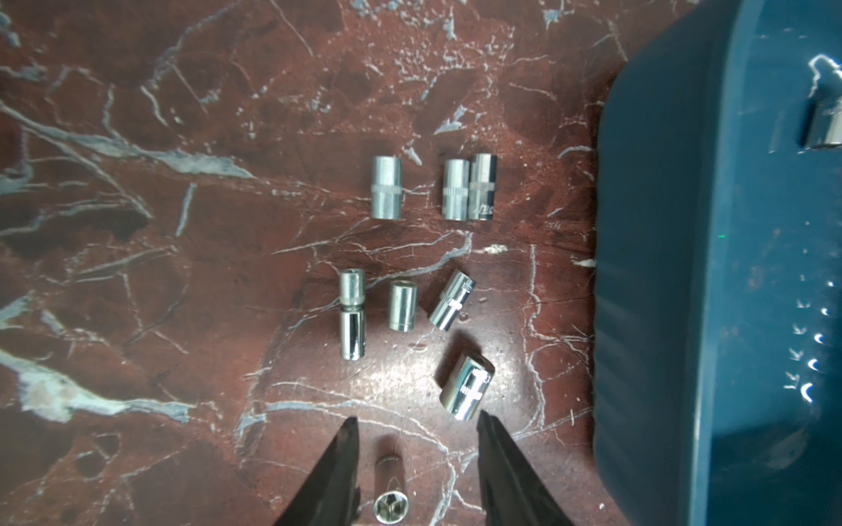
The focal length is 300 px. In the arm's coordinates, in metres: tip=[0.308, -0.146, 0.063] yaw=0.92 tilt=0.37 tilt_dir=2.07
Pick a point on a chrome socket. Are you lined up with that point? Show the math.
Chrome socket: at (460, 286)
Spot straight below the gripper: (404, 358)
Gap right in the image ≈ 0.023 m
Gap up in the image ≈ 0.035 m
Image right, in the arm's axes = (cos(yaw), sin(yaw)) = (cos(0.92), sin(0.92)) = (0.606, 0.796)
Image up, in the arm's axes = (-sin(yaw), cos(yaw)) = (-0.796, 0.606)
Move = gap right × image right + gap up × image up = 0.023 × (0.606, 0.796) + 0.035 × (-0.796, 0.606) = (-0.014, 0.040) m
New position = tip + move = (0.308, -0.146) + (-0.014, 0.040) = (0.294, -0.106) m
Distance to move = √((-0.014)² + 0.040²) = 0.042 m
Lined up (within 0.02 m)? 0.042 ≥ 0.02, so no
